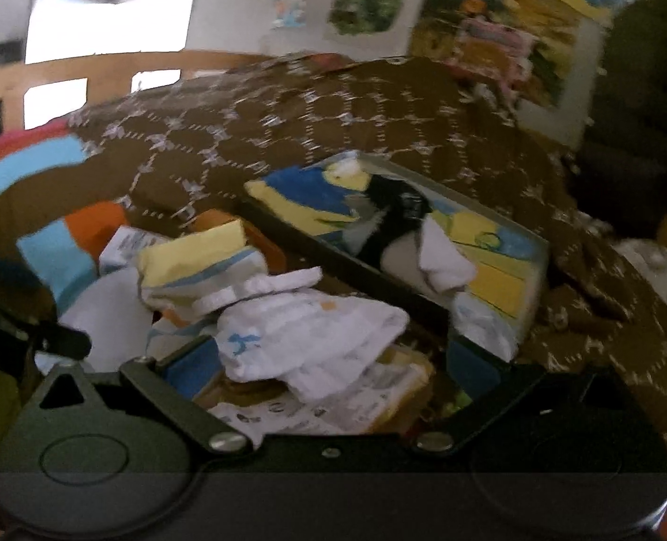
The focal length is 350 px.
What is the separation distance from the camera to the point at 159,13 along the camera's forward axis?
49.97 inches

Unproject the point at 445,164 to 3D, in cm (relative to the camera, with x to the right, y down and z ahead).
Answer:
(19.2, -18.1, 56.3)

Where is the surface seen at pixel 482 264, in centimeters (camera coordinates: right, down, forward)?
(19.8, -0.8, 44.1)

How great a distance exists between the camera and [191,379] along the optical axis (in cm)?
10.1

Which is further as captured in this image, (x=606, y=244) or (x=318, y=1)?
(x=318, y=1)

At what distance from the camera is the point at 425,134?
0.589 meters

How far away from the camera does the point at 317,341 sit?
0.218 m

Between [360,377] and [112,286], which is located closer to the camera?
[360,377]

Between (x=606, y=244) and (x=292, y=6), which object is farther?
(x=292, y=6)

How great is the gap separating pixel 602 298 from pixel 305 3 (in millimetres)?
1312

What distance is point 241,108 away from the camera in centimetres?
57.6

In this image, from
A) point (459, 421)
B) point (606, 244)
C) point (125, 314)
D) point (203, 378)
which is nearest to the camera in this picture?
point (459, 421)

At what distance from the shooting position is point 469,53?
0.901 metres

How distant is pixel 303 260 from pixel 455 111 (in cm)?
46.4

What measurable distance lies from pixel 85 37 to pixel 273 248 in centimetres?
236.1

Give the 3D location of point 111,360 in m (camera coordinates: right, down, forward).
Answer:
(-0.161, 0.066, 0.213)

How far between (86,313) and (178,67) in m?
0.713

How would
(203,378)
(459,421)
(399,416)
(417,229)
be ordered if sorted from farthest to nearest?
(417,229), (399,416), (203,378), (459,421)

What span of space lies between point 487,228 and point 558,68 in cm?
79.3

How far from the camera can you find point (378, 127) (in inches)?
23.57

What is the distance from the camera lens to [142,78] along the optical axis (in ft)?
1.983

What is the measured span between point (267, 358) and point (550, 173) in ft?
1.965

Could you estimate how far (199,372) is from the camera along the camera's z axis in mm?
106
